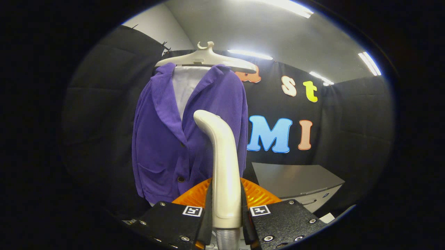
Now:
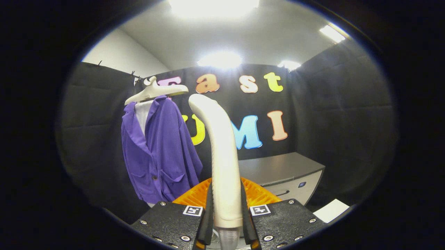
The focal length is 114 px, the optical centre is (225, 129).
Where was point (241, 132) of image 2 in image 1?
[272, 133]
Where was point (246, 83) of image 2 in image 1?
[287, 85]
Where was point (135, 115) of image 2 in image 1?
[171, 80]
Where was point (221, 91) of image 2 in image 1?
[262, 85]
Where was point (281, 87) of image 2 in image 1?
[316, 98]
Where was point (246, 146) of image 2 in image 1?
[273, 149]
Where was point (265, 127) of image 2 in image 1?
[295, 134]
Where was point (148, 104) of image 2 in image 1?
[200, 70]
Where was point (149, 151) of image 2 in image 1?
[185, 138]
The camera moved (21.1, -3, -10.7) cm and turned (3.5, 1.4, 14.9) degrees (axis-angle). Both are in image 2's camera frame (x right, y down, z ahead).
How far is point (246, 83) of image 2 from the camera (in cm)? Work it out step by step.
Match in image 1: (287, 85)
Lens distortion: too large to triangulate
Depth ≈ 101.9 cm
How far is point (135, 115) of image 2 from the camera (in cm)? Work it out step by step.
Match in image 1: (171, 80)
Lens distortion: too large to triangulate
Depth ≈ 40.7 cm
